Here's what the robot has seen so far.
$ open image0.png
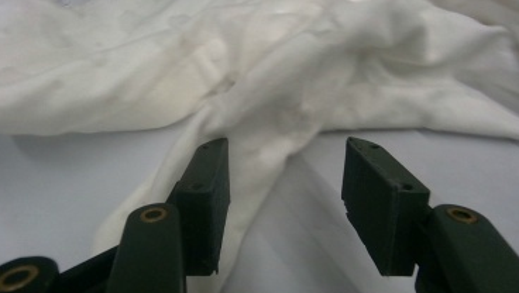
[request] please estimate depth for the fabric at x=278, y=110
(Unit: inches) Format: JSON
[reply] {"result_in": 4.2}
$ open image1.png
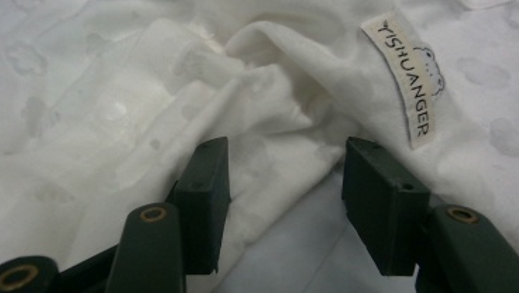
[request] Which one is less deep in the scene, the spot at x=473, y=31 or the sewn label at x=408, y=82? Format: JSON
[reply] {"result": "sewn label at x=408, y=82"}
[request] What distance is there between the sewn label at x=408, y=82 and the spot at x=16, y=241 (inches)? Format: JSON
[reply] {"result_in": 5.2}
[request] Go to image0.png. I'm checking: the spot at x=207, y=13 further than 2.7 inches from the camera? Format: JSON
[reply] {"result": true}
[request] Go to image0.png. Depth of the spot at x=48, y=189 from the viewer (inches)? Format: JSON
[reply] {"result_in": 5.2}
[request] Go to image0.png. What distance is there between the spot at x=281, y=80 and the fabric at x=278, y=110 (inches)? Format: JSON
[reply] {"result_in": 0.4}
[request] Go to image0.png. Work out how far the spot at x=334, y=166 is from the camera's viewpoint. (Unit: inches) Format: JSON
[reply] {"result_in": 4.1}
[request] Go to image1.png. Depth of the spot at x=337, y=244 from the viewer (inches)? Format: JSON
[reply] {"result_in": 4.1}
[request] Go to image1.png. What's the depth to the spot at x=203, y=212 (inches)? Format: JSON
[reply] {"result_in": 2.7}
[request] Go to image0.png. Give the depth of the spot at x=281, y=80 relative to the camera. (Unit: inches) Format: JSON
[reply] {"result_in": 4.0}
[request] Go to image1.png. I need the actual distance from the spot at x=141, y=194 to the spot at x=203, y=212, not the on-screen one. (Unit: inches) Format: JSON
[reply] {"result_in": 1.1}
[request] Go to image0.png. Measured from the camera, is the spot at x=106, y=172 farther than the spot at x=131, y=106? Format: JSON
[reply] {"result": true}
